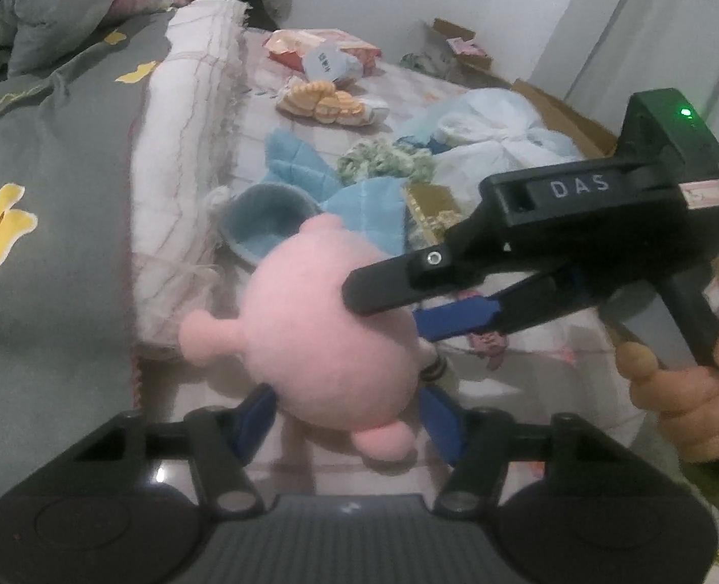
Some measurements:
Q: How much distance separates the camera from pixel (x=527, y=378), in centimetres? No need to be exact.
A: 26 cm
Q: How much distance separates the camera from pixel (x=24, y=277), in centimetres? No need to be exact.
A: 12 cm
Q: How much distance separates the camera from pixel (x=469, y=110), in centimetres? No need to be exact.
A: 36 cm
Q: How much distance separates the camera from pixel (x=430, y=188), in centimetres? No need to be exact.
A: 30 cm
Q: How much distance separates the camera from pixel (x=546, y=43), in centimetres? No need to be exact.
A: 133 cm
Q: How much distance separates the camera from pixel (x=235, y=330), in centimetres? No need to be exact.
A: 15 cm
